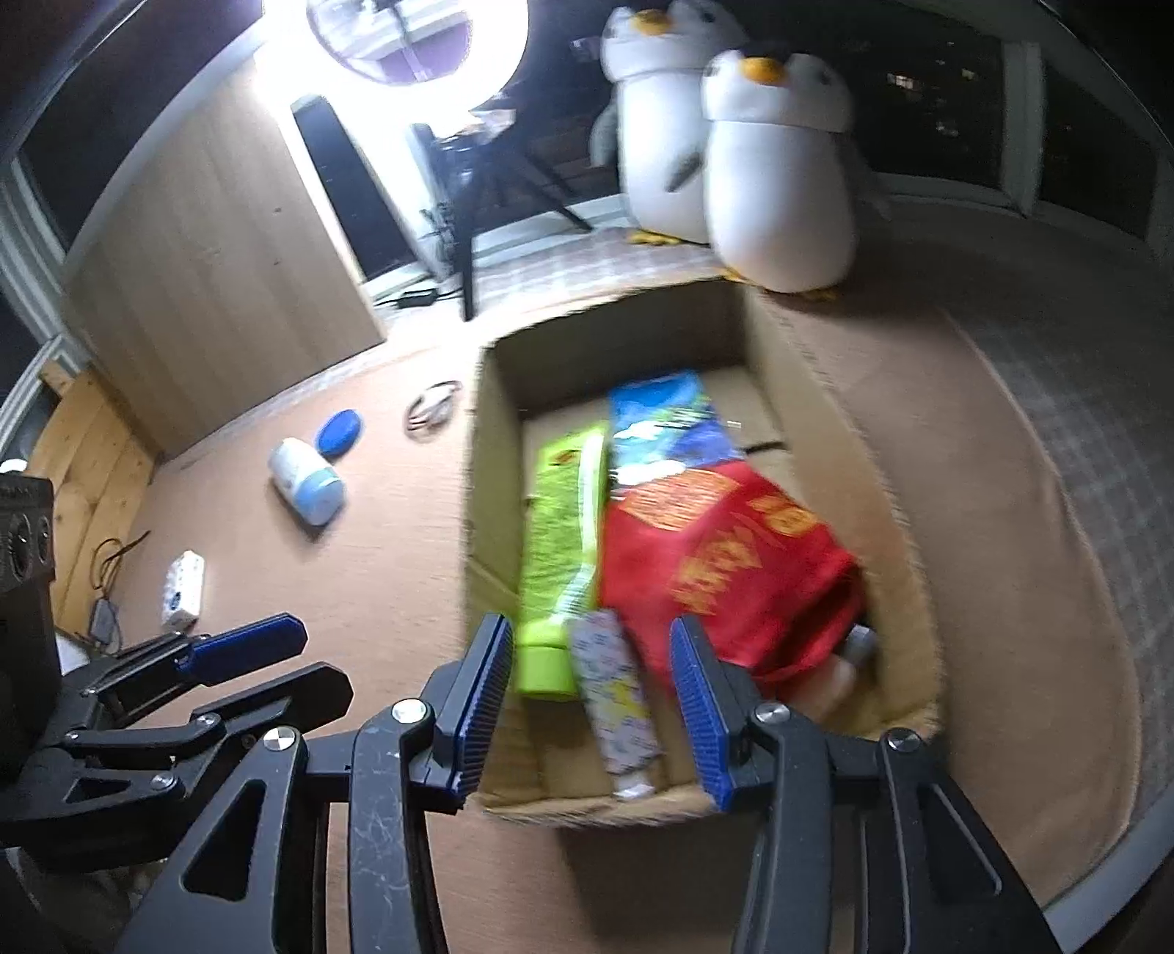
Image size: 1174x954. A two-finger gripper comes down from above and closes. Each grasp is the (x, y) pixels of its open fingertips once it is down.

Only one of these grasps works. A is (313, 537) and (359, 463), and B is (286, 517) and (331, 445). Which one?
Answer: B

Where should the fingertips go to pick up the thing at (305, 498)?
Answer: [[284, 508], [330, 450]]

